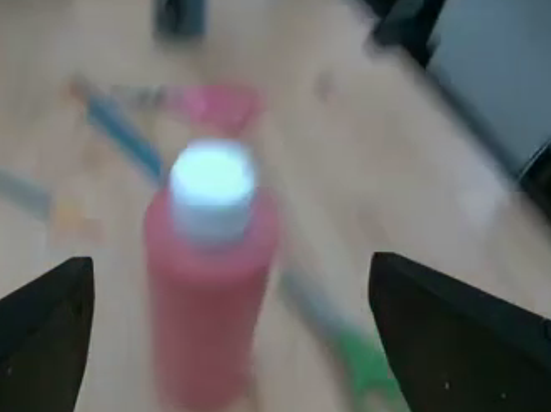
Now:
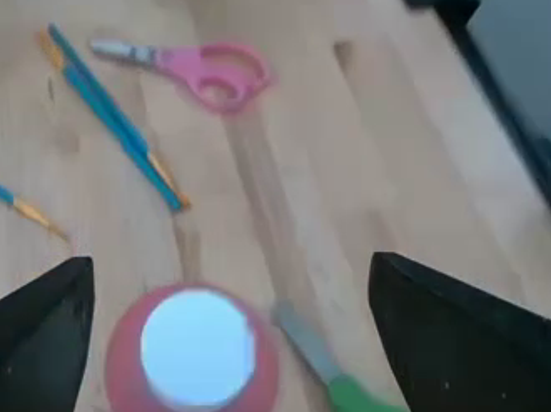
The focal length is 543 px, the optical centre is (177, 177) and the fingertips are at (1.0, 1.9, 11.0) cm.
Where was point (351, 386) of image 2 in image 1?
[354, 336]
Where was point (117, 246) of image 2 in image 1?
[138, 240]
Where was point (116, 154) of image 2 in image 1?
[132, 169]
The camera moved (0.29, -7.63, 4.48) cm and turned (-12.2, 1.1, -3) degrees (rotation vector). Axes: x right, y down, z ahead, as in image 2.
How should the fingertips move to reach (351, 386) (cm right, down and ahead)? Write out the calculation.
In image 1: (354, 336)
Lens distortion: small
Corrected for the turn = (354, 336) rotated by (12.2, -1.1, 3) degrees = (331, 224)
Shift in y = 224 - 386 = -162 px
Pixels from centre = 224 - 177 = 47 px
Depth = (focal length * move down - pixels from centre * move ahead) / shift = (543 * (-7.63) - 47 * 4.48) / (-162) = (-4143.09 - 210.56) / (-162) = -4353.65 / (-162) = 26.9 cm
Right of the camera = (x - centre x) * depth / focal length = (351 - 177) * 26.9 / 543 = 8.6 cm
Down from the camera = (y - centre y) * depth / focal length = (386 - 177) * 26.9 / 543 = 10.4 cm
Offset = (right, down, depth) - fingertips = (8.6, 10.4, 26.9) - (1.0, 1.9, 11.0) = (7.6, 8.5, 15.9) cm
Between the fingers? no
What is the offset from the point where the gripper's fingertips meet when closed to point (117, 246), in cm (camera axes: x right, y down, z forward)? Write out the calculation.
In image 1: (138, 240)
Lens distortion: small
Corrected for the turn = (138, 240) rotated by (12.2, -1.1, 3) degrees = (127, 122)
Shift in y = 122 - 246 = -124 px
Pixels from centre = 122 - 177 = -55 px
Depth = (focal length * move down - pixels from centre * move ahead) / shift = (543 * (-7.63) - (-55) * 4.48) / (-124) = (-4143.09 - (-246.4)) / (-124) = -3896.69 / (-124) = 31.4 cm
Right of the camera = (x - centre x) * depth / focal length = (117 - 177) * 31.4 / 543 = -3.5 cm
Down from the camera = (y - centre y) * depth / focal length = (246 - 177) * 31.4 / 543 = 4.0 cm
Offset = (right, down, depth) - fingertips = (-3.5, 4.0, 31.4) - (1.0, 1.9, 11.0) = (-4.5, 2.1, 20.4) cm
Between the fingers? no
